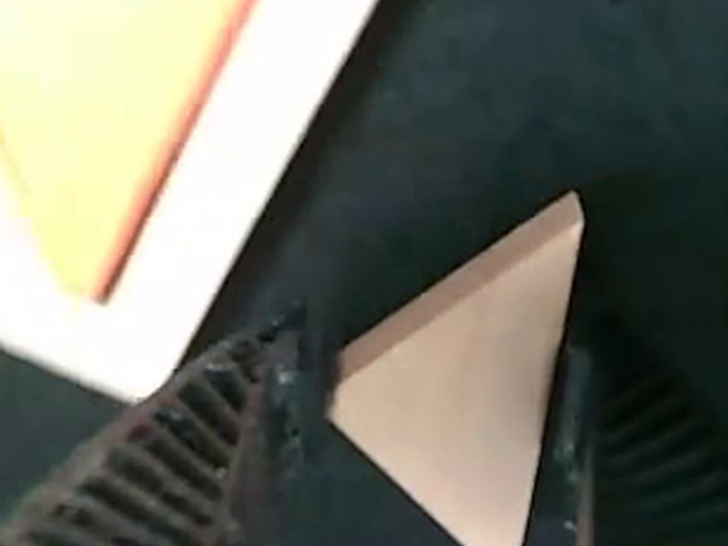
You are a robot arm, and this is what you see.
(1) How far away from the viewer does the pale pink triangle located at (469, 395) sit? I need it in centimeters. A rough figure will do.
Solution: 13 cm
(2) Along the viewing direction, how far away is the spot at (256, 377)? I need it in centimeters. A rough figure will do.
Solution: 12 cm
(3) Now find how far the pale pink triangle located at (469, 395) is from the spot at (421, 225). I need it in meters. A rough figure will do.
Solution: 0.02 m
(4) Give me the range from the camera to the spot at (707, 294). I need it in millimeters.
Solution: 132 mm
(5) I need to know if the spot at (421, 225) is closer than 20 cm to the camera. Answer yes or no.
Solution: Yes
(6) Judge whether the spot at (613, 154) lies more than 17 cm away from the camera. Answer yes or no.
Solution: No
